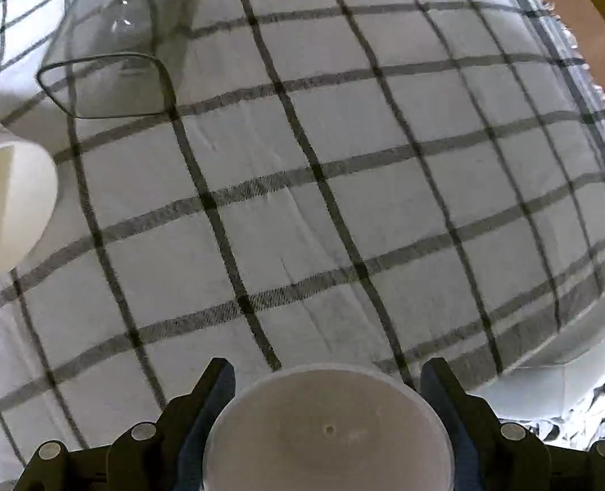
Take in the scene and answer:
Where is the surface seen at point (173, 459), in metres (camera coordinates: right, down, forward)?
(-0.030, 0.047, 0.064)

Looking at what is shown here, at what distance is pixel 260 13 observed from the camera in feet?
0.59

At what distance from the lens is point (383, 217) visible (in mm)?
175

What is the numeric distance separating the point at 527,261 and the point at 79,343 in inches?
10.34

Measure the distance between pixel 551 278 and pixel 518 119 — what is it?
4.44 inches

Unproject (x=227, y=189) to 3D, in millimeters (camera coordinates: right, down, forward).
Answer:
(-36, -27, 165)

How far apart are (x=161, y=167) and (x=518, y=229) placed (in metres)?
0.21

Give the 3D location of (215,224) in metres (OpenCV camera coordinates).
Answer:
(-0.041, -0.010, 0.163)

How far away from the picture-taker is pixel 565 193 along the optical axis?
0.20 metres

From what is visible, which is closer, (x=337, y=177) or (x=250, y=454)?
(x=250, y=454)

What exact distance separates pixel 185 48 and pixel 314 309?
0.533 feet

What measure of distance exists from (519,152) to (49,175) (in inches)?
10.80

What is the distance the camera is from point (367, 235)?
17.3 centimetres

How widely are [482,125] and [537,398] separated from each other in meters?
0.50

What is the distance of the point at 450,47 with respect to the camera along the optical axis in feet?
0.64

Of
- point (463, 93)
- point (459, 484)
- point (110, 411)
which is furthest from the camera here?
point (463, 93)

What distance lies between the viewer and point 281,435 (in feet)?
0.25

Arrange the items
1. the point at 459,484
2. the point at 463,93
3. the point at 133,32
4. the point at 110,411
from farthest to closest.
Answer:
1. the point at 463,93
2. the point at 133,32
3. the point at 110,411
4. the point at 459,484

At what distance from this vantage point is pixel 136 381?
150mm

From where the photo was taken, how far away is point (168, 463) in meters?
0.06

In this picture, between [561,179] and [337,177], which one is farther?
[561,179]

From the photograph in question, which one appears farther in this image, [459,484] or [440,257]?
[440,257]

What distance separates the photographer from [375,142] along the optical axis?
0.18 meters
